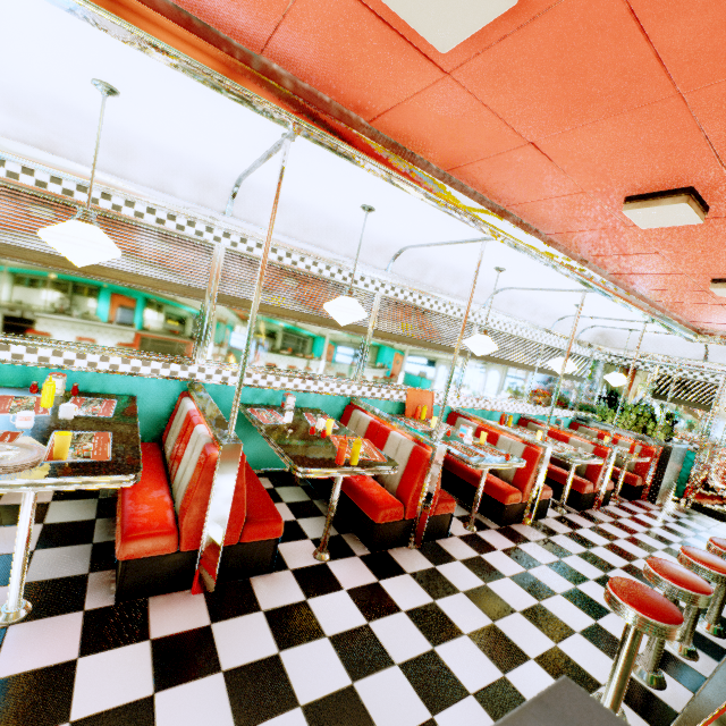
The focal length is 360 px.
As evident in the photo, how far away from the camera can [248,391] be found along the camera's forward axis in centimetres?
411

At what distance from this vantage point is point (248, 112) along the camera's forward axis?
2145mm

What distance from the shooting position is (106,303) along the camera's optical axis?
328cm

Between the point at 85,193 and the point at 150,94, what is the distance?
1331mm

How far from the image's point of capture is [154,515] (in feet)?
8.18

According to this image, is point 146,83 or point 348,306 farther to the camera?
point 348,306

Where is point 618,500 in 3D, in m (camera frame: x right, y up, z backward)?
(4.69, -2.52, -6.65)

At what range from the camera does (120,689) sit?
182 centimetres

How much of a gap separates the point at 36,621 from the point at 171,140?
10.8ft

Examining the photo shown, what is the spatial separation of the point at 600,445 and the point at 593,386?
2.98m

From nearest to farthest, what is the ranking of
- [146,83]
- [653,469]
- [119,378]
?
[146,83] → [119,378] → [653,469]

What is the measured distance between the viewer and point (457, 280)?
5.24 metres

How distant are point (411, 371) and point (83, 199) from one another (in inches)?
163

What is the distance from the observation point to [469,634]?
2.69 m

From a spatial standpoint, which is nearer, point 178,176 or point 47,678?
point 47,678

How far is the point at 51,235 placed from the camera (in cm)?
210

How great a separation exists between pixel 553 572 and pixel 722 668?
50.5 inches

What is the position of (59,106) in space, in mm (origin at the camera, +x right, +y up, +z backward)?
(-2178, 1844, -2605)

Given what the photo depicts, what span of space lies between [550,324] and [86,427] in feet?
23.2

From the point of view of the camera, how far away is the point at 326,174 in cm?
279

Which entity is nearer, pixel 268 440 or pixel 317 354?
pixel 268 440

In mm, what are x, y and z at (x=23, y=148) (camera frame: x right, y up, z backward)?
(-2523, 1596, -2695)

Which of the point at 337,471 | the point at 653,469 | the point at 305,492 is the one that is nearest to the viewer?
the point at 337,471
